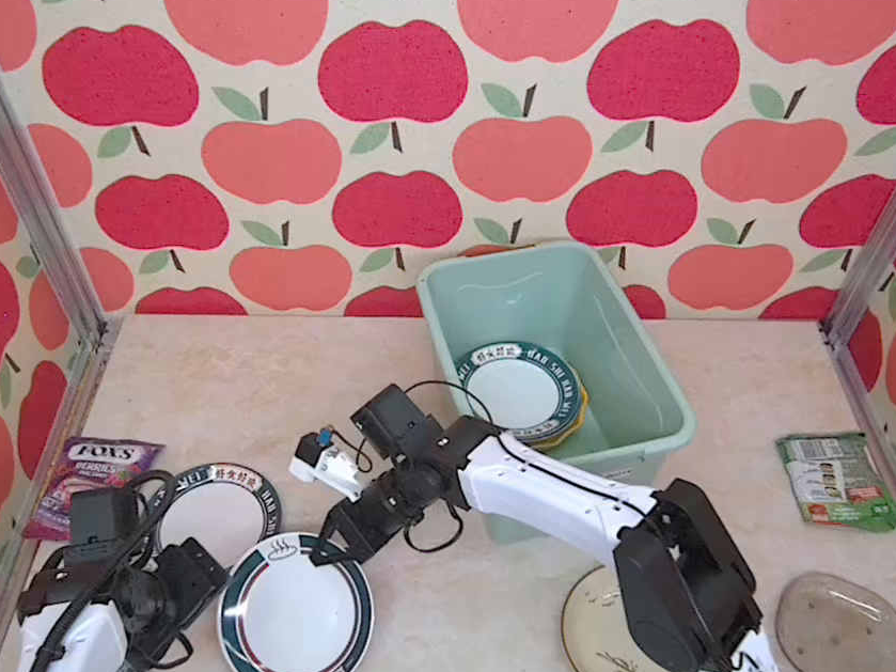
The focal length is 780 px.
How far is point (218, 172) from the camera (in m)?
1.066
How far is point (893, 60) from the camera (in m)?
0.951
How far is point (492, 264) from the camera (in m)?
1.049
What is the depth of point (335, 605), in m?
0.872
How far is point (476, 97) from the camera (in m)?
1.002
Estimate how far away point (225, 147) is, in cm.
104.0
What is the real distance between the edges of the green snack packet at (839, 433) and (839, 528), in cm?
13.7
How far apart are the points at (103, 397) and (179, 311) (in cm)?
18.5
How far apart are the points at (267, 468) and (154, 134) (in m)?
0.466
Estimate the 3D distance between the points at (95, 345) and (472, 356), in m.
0.606
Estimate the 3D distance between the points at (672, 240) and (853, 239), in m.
0.258
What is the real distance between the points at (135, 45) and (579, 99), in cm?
55.2
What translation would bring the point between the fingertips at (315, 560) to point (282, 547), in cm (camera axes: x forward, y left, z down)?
0.0, 3.8, -1.5
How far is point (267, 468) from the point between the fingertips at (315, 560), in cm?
21.0
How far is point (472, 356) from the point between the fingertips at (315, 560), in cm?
40.6
